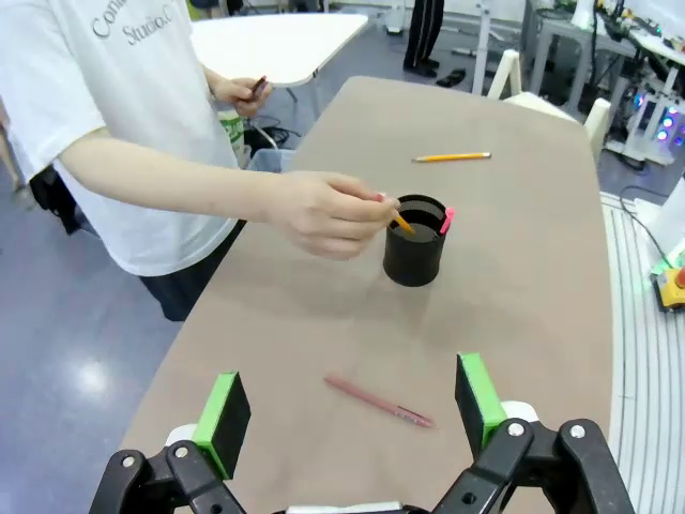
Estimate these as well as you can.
Can you estimate how long the black pen holder seen at x=415, y=244 is?
12.6 cm
Of the yellow pencil seen at x=451, y=157 and the reddish-brown pen seen at x=380, y=402, which one is farther from the camera?
the yellow pencil
15 cm wide hole, the black pen holder seen at x=415, y=244 pass or not
yes
How distant is the reddish-brown pen seen at x=380, y=402 from the yellow pencil seen at x=451, y=157?
47.1 cm
